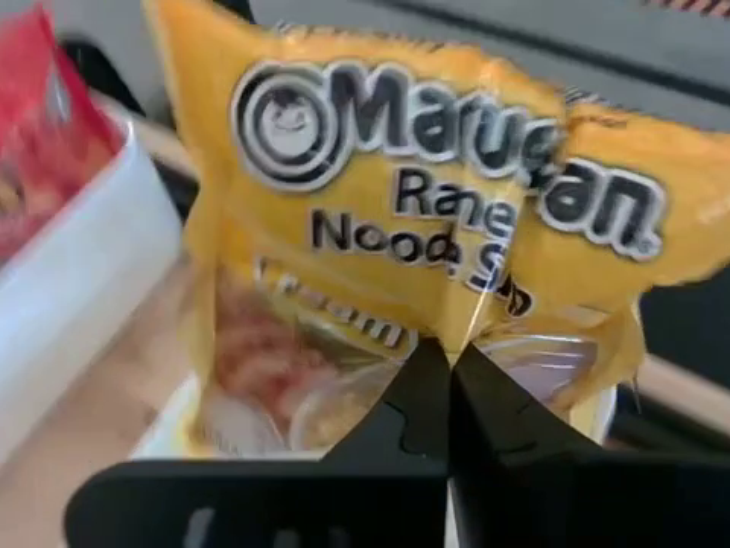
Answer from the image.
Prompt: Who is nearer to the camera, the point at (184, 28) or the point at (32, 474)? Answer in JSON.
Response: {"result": "point at (184, 28)"}

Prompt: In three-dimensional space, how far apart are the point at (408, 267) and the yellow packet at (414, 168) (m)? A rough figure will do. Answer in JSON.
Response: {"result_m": 0.02}

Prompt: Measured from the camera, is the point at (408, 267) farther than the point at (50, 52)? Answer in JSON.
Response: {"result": false}

